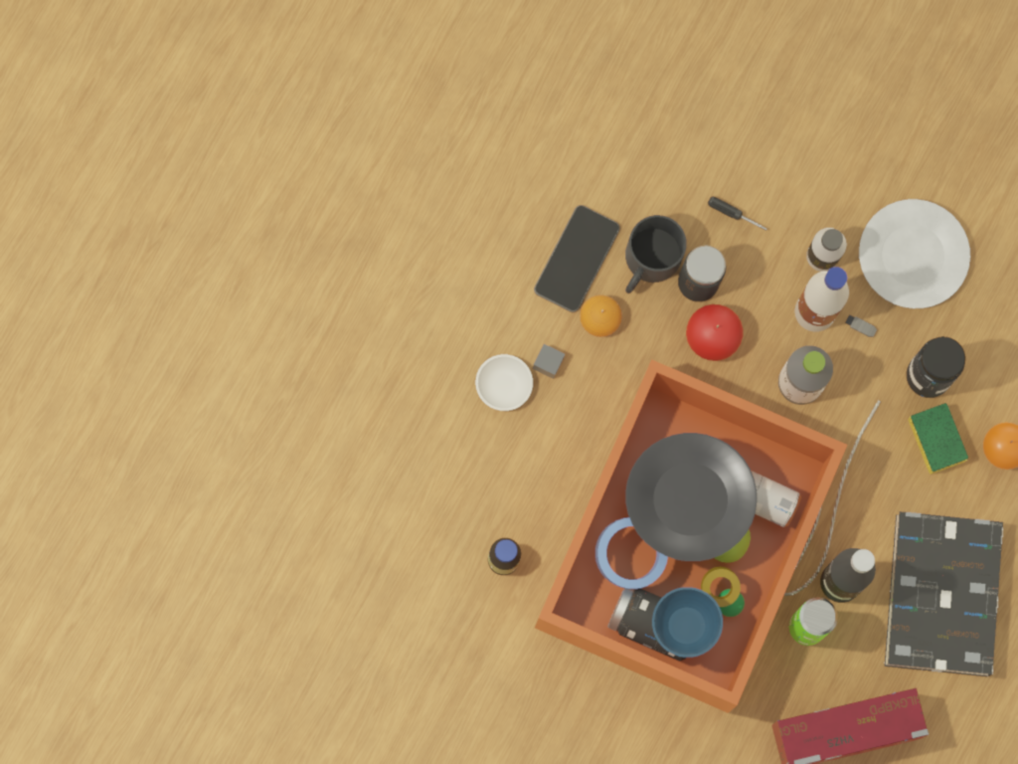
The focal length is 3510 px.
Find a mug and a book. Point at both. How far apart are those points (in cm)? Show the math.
Mug: pixel (654, 250), depth ≈ 509.4 cm
Book: pixel (943, 594), depth ≈ 498.9 cm
Difference in the image plane ≈ 63.9 cm
Depth difference = 509.4 − 498.9 = 10.5 cm
Straight-line distance = √(difference in the image plane² + depth difference²) = √(63.9² + 10.5²) = 64.8 cm
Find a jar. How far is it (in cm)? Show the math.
Position in the image: (702, 274)
Opposite edges: (682, 264), (720, 282)
Span in the image = √((720 − 682)² + (282 − 264)²) = 42 px
Actual span ≈ 5.9 cm
Distance = focal length × actual span / span in the image = 3510 × 5.9 / 42 = 493.1 cm
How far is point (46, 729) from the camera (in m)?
4.93
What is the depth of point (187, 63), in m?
5.12
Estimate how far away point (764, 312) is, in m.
5.09
